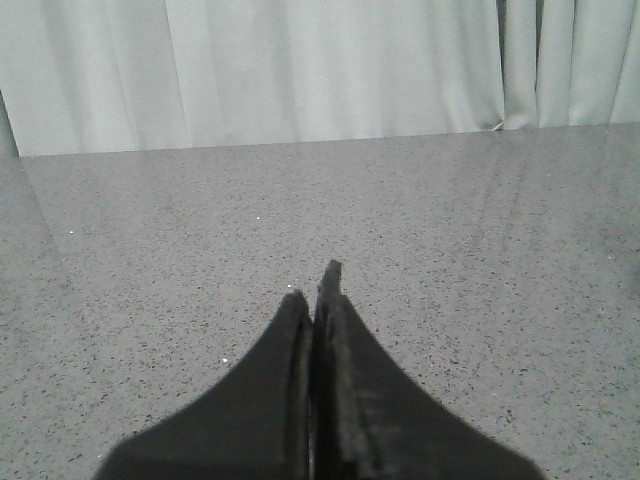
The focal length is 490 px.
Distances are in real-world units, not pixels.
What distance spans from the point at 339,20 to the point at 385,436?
0.77 meters

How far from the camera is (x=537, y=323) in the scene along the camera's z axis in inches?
15.42

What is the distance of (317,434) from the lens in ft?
0.29

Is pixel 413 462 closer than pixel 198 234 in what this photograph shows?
Yes

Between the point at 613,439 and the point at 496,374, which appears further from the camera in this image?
the point at 496,374

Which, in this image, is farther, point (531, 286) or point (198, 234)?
point (198, 234)

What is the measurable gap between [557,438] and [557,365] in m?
0.06

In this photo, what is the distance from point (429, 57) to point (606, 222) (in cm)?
38.2

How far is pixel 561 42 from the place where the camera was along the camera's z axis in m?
0.77

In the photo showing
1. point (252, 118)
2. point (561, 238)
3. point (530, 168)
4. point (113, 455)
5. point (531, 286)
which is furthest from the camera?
point (252, 118)

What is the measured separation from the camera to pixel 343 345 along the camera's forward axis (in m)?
0.09

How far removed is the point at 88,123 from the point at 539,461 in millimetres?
799

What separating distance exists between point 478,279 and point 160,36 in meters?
0.59

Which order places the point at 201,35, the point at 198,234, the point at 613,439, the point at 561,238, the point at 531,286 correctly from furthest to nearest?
the point at 201,35
the point at 198,234
the point at 561,238
the point at 531,286
the point at 613,439

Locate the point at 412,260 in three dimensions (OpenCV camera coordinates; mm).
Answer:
(91, 42, 484)

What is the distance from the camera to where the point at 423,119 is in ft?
2.70

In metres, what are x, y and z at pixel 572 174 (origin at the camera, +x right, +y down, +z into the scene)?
(0.329, -0.057, 0.646)

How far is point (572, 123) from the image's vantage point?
0.83 m

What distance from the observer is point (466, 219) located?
55.4cm

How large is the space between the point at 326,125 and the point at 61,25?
432mm

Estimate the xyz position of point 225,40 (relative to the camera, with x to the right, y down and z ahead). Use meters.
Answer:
(-0.144, -0.269, 0.747)

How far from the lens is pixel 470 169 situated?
0.68 meters

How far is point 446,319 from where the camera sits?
0.40 meters
